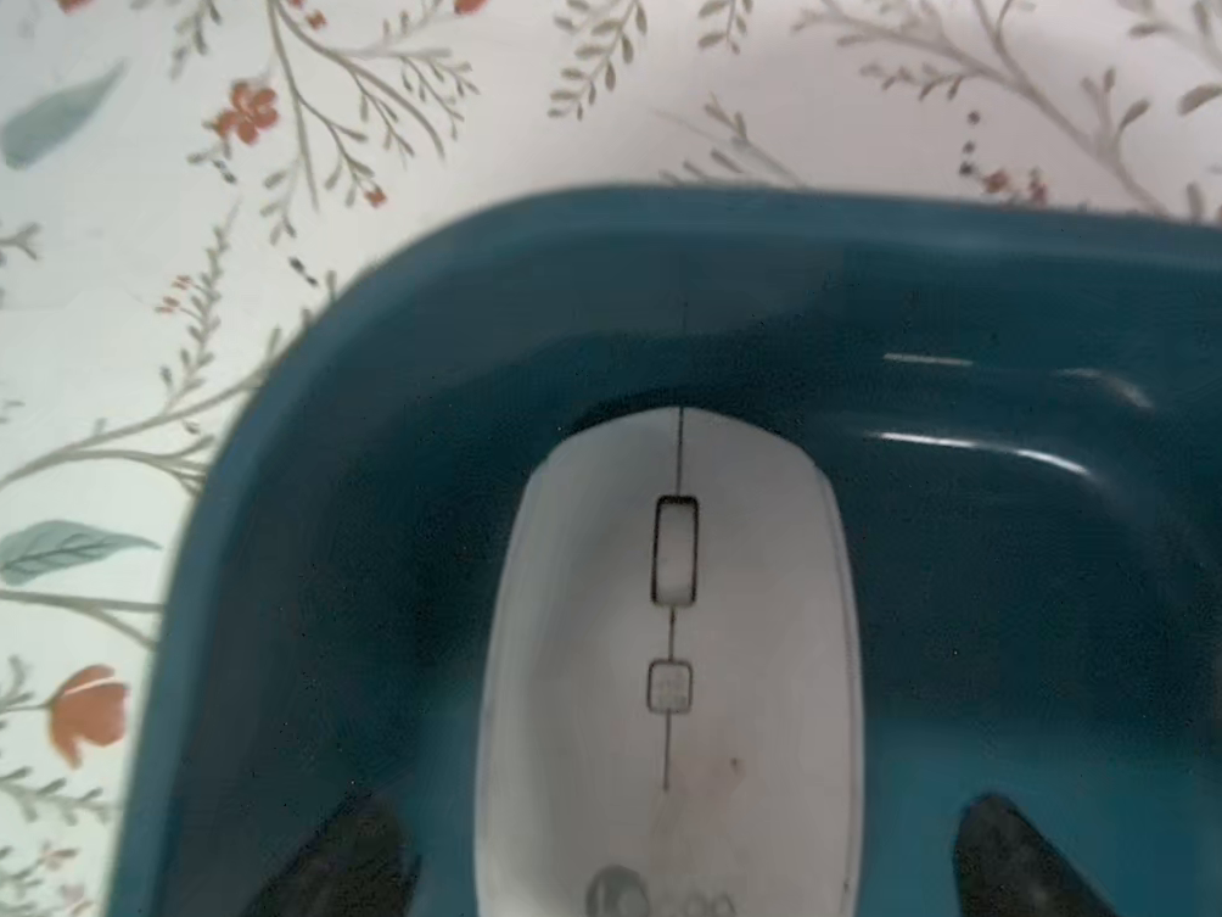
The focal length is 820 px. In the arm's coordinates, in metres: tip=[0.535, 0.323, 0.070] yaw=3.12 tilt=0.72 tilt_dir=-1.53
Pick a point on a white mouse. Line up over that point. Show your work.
White mouse: at (676, 714)
Where the gripper would land: (691, 801)
Gap right in the image ≈ -0.002 m
Gap up in the image ≈ 0.012 m
Image right, in the arm's axes = (cos(yaw), sin(yaw)) = (cos(3.12), sin(3.12)) = (-1.000, 0.022)
Image up, in the arm's axes = (-sin(yaw), cos(yaw)) = (-0.022, -1.000)
Move = gap right × image right + gap up × image up = -0.002 × (-1.000, 0.022) + 0.012 × (-0.022, -1.000) = (0.002, -0.012) m
Goal = tip + move = (0.535, 0.323) + (0.002, -0.012) = (0.537, 0.311) m
Distance to move = √(0.002² + (-0.012)²) = 0.012 m
Lined up before the move (within 0.02 m)? 0.012 < 0.02, so yes
